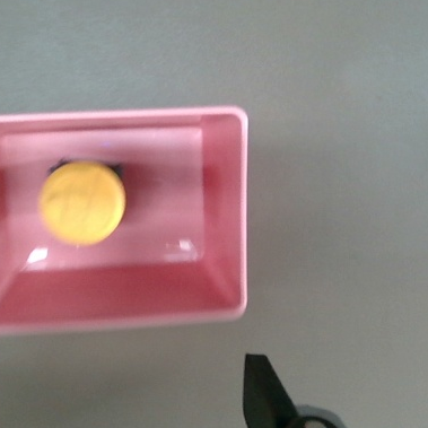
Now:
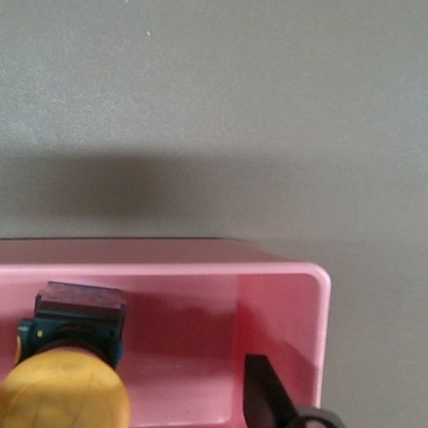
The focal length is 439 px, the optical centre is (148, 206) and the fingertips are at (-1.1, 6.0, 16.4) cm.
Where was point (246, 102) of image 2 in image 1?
[201, 18]
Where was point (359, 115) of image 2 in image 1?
[285, 25]
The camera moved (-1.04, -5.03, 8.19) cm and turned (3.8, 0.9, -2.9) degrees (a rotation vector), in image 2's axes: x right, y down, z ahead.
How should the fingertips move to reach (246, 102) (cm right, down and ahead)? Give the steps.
Match in image 1: (201, 18)
Lens distortion: small
Without the rotation = (201, 18) rotated by (-3.8, -0.9, 2.9) degrees = (201, 54)
Parallax in y = 54 - 102 = -48 px
Pixels from centre = 54 - 206 = -152 px
Depth = (focal length · move down - pixels from centre · move ahead) / parallax = (439 · (-5.03) - (-152) · 8.19) / (-48) = (-2208.17 - (-1244.88)) / (-48) = -963.29 / (-48) = 20.1 cm
Right of the camera = (x - centre x) · depth / focal length = (246 - 148) · 20.1 / 439 = 4.5 cm
Down from the camera = (y - centre y) · depth / focal length = (102 - 206) · 20.1 / 439 = -4.8 cm
Offset = (right, down, depth) - fingertips = (4.5, -4.8, 20.1) - (-1.1, 6.0, 16.4) = (5.6, -10.8, 3.7) cm
Between the fingers? no
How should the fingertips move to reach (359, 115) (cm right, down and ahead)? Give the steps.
Match in image 1: (285, 25)
Lens distortion: small
Without the rotation = (285, 25) rotated by (-3.8, -0.9, 2.9) degrees = (282, 66)
Parallax in x = 282 - 359 = -77 px
Pixels from centre = 282 - 148 = 134 px
Depth = (focal length · move right - pixels from centre · move ahead) / parallax = (439 · (-1.04) - 134 · 8.19) / (-77) = (-456.56 - 1097.46) / (-77) = -1554.02 / (-77) = 20.2 cm
Right of the camera = (x - centre x) · depth / focal length = (359 - 148) · 20.2 / 439 = 9.7 cm
Down from the camera = (y - centre y) · depth / focal length = (115 - 206) · 20.2 / 439 = -4.2 cm
Offset = (right, down, depth) - fingertips = (9.7, -4.2, 20.2) - (-1.1, 6.0, 16.4) = (10.8, -10.2, 3.8) cm
Between the fingers? no
